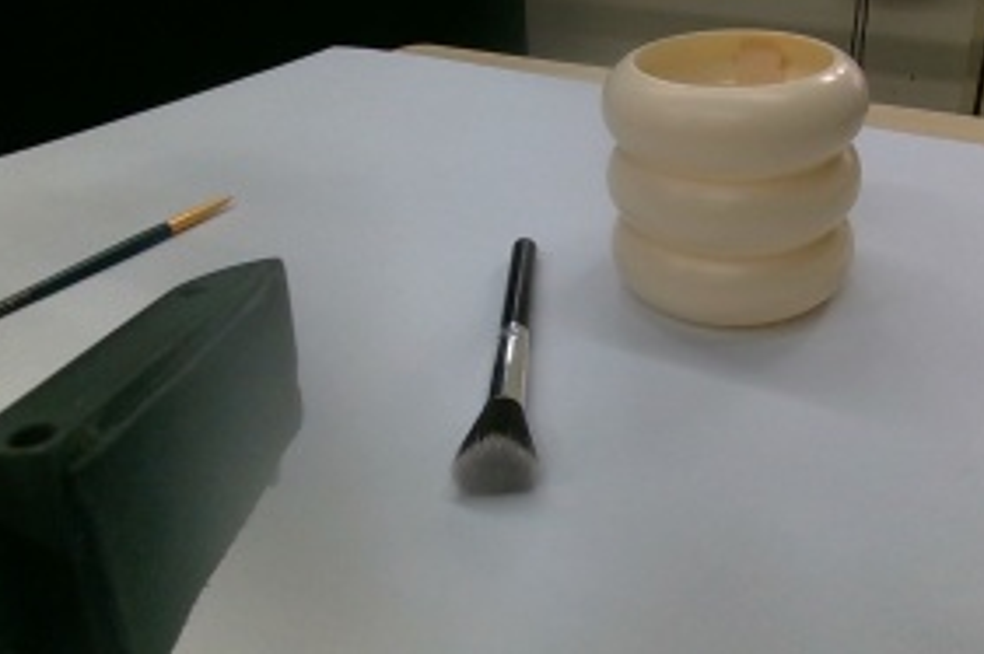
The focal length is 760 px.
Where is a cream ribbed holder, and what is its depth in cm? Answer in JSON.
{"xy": [737, 103], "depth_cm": 26.1}
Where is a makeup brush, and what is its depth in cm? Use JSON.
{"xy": [499, 452], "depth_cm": 23.7}
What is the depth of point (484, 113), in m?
0.552
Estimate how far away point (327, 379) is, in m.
0.294
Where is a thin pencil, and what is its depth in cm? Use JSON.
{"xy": [208, 208], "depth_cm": 43.1}
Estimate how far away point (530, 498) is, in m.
0.236
